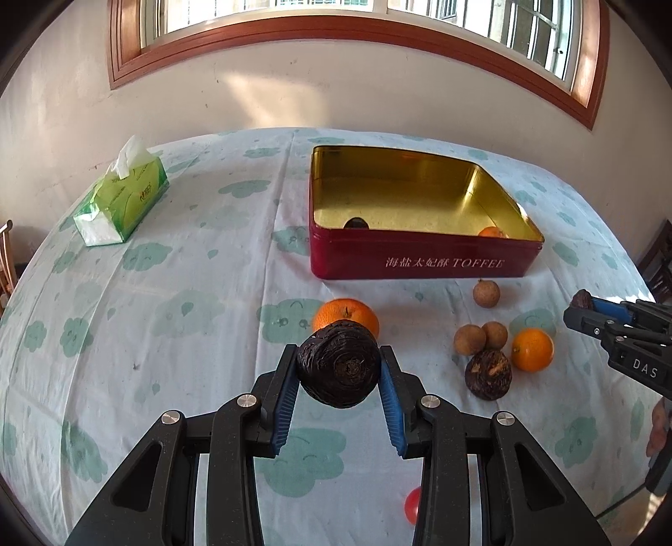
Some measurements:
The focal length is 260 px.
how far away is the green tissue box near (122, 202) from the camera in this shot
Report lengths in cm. ~21.8 centimetres.
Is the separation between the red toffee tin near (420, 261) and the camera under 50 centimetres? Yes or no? Yes.
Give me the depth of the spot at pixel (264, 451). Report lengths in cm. ~6.4 centimetres.
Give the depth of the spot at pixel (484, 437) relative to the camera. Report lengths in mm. ~61 millimetres.
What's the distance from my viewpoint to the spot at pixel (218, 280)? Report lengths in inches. ~8.1 inches.
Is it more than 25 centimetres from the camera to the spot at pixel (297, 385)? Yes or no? No.
